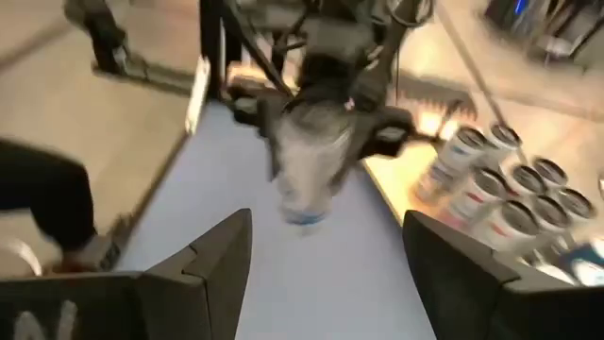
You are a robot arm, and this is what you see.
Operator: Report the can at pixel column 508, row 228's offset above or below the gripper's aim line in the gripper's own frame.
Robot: 14.7 centimetres down.
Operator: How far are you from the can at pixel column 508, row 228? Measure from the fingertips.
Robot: 37.5 centimetres.
